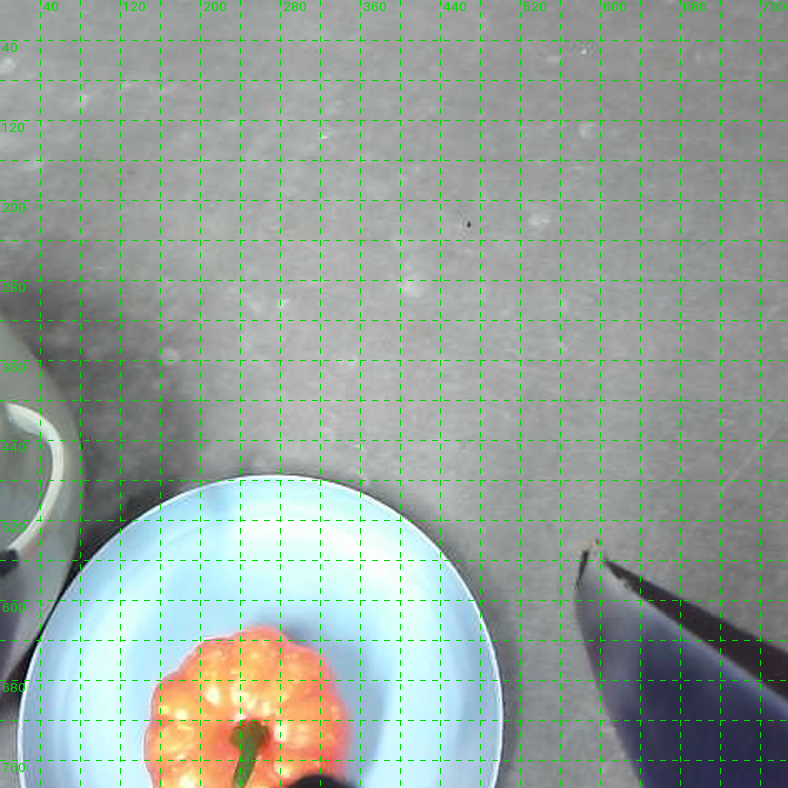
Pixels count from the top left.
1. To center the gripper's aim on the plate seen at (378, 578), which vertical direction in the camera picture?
Move down in the image.
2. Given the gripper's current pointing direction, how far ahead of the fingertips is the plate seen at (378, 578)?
Approximately 0.198 m.
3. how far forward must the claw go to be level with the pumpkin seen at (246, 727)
0.112 m forward.
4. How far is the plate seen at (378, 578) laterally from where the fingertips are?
I'd say 0.035 m to the right.
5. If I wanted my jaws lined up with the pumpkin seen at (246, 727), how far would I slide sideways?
Probably 0.020 m to the left.
